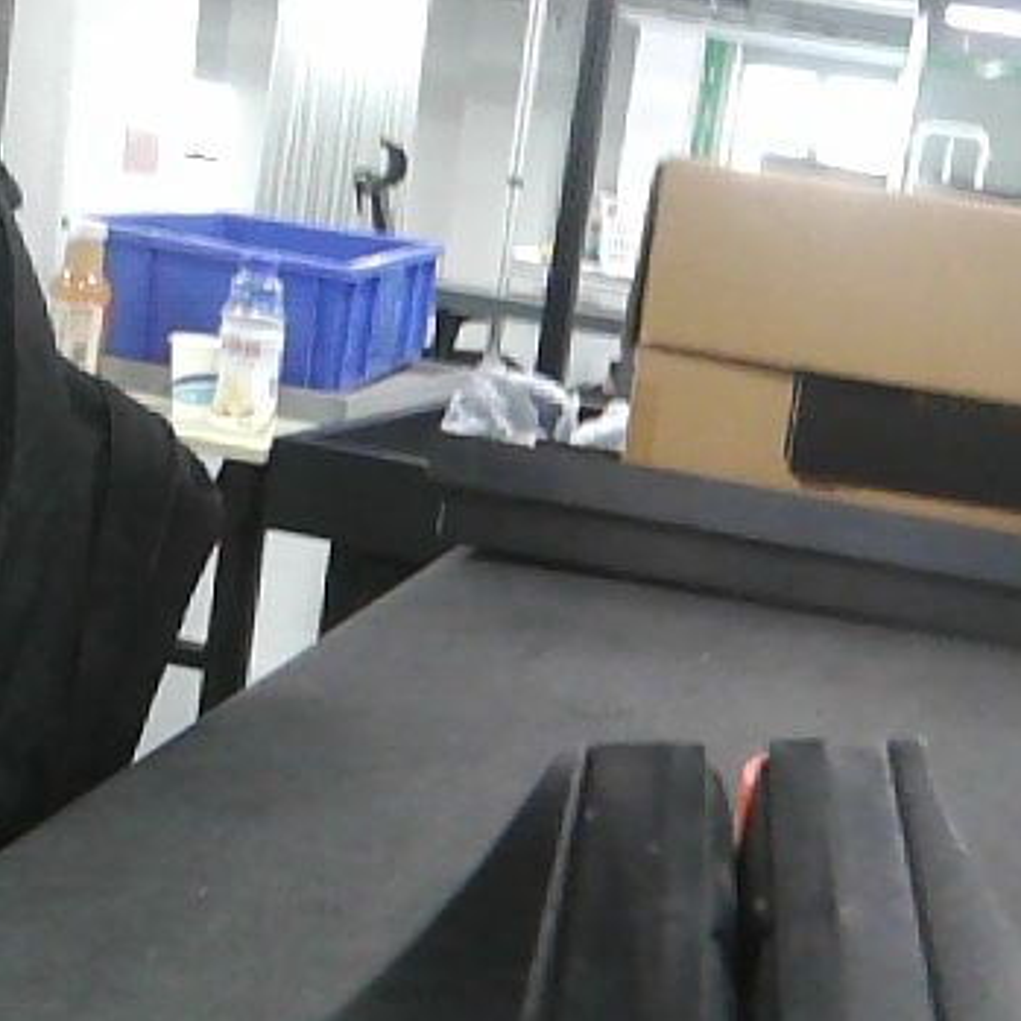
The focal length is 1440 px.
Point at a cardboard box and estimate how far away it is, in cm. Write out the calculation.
Location: (1016, 370)
Edge pixels: (952, 520), (1006, 206)
Size in the image = √((1006 - 952)² + (520 - 206)²) = 319 px
Physical size ≈ 21.8 cm
Distance = focal length · physical size / size in the image = 1440 · 21.8 / 319 = 98.4 cm
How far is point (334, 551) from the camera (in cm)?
140.0
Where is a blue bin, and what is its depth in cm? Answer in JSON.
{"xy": [358, 291], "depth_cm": 158.9}
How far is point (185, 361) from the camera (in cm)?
147.4
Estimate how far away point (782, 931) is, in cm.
8.7
